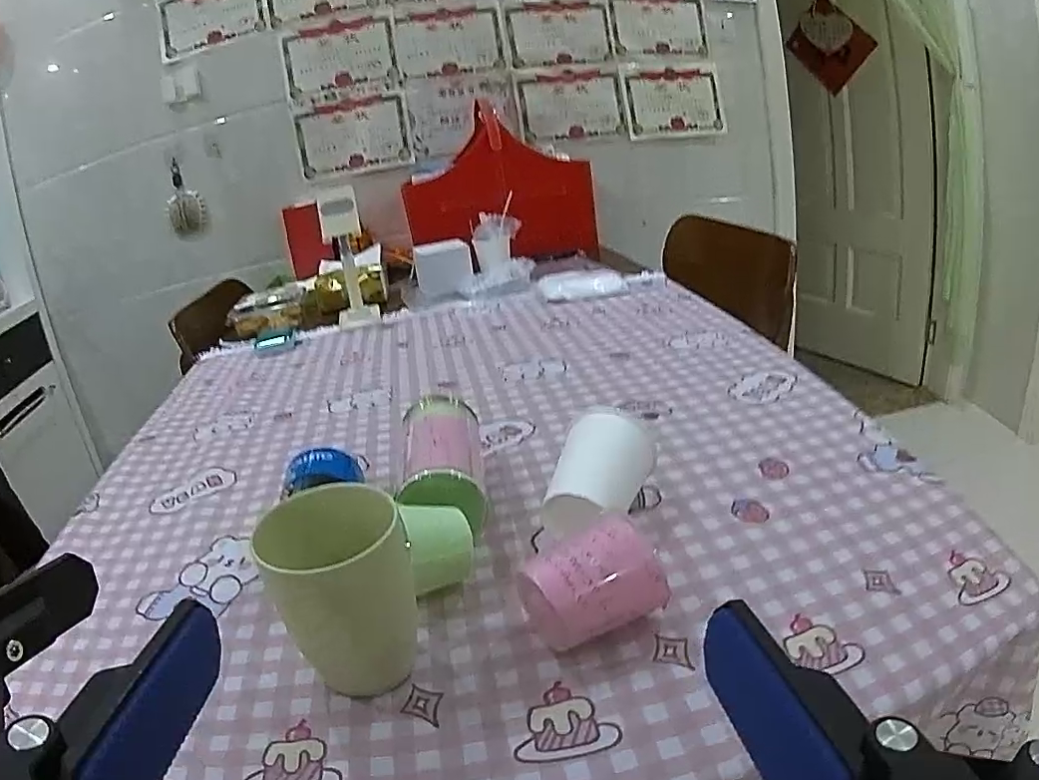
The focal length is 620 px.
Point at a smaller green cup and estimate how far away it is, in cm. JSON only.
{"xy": [438, 550], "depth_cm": 37.7}
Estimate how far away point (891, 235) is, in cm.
185.9
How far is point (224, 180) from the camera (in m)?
1.36
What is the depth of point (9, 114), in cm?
118.3
